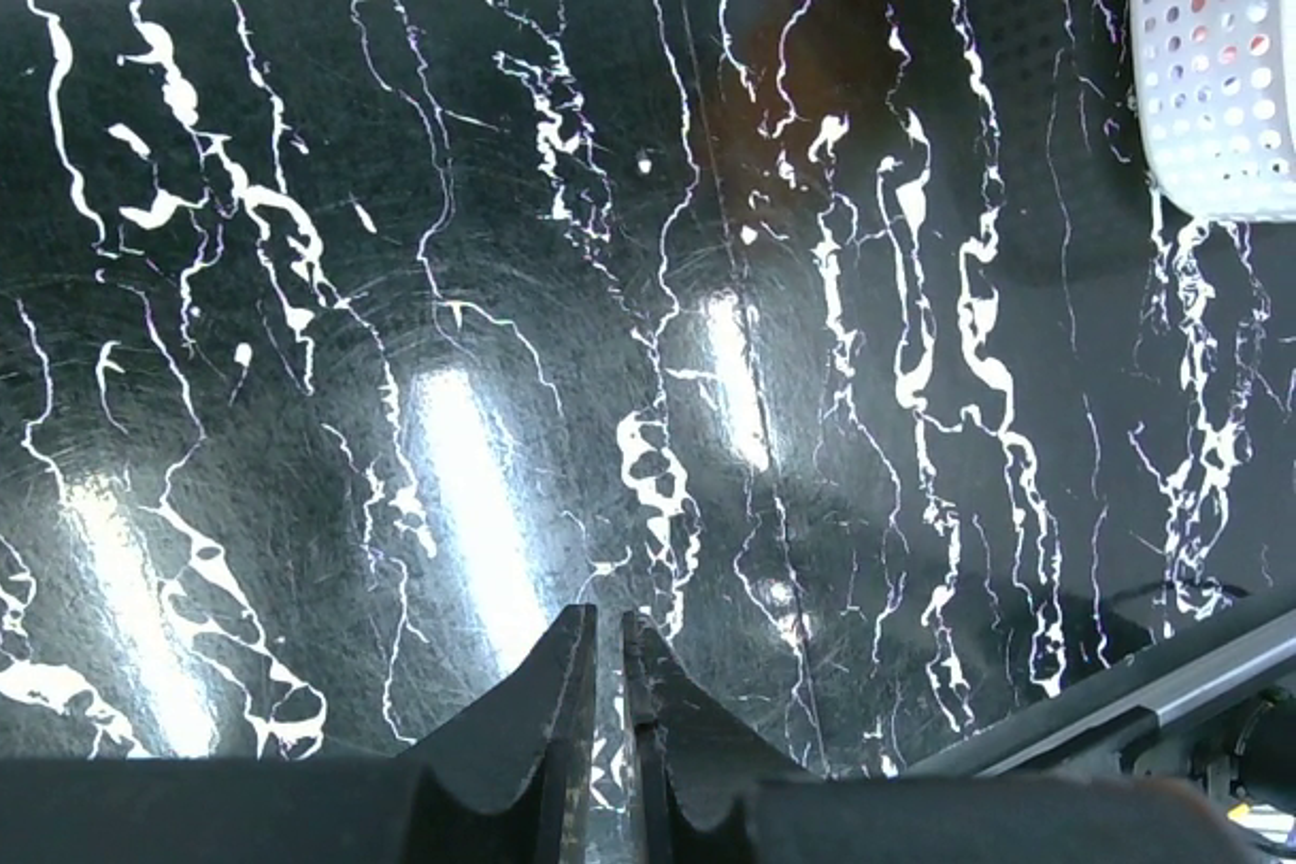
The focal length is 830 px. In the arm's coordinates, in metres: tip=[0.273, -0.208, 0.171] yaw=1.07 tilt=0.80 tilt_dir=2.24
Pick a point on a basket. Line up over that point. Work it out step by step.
Basket: pixel (1214, 84)
Spot straight below the gripper: (443, 510)
Gap right in the image: about 0.308 m
Gap up in the image: about 0.172 m
Image right, in the arm's axes = (cos(yaw), sin(yaw)) = (cos(1.07), sin(1.07)) = (0.480, 0.877)
Image up, in the arm's axes = (-sin(yaw), cos(yaw)) = (-0.877, 0.480)
Move = gap right * image right + gap up * image up = 0.308 * (0.480, 0.877) + 0.172 * (-0.877, 0.480) = (-0.003, 0.353) m
New position = tip + move = (0.273, -0.208) + (-0.003, 0.353) = (0.270, 0.145) m
Distance to move = sqrt((-0.003)^2 + 0.353^2) = 0.353 m
Lined up before the move (within 0.02 m)? 0.353 >= 0.02, so no
